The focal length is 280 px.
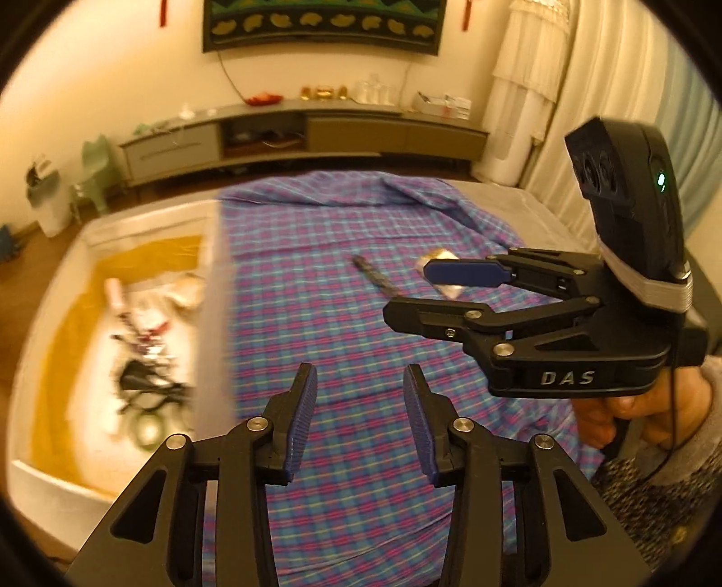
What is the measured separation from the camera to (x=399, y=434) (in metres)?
0.249

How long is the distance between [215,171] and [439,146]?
1434 millimetres

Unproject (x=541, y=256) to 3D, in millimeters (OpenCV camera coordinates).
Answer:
(122, -29, 154)

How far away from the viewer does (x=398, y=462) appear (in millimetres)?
231

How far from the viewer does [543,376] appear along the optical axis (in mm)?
77

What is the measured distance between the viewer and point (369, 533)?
182mm

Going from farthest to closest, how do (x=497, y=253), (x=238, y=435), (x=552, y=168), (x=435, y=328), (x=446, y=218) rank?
(x=552, y=168)
(x=446, y=218)
(x=497, y=253)
(x=435, y=328)
(x=238, y=435)

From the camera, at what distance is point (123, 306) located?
27.9cm

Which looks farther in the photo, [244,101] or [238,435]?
[244,101]

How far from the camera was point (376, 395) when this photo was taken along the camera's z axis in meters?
0.276

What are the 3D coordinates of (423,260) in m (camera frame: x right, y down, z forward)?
(0.095, -0.056, 0.392)

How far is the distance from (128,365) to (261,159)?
4.684ft

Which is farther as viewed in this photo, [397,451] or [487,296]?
[487,296]

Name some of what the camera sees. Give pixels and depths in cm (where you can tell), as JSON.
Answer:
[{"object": "dark pen", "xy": [377, 277], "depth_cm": 38.4}, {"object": "long low cabinet", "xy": [307, 135], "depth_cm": 128.6}, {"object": "white box", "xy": [210, 289], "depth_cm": 21.0}, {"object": "small clear packet", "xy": [451, 291]}, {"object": "plaid cloth", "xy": [325, 280], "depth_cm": 37.4}]

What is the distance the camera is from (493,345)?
0.307ft

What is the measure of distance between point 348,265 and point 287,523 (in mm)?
331

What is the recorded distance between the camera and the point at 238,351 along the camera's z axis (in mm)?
291

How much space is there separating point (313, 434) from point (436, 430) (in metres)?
0.200
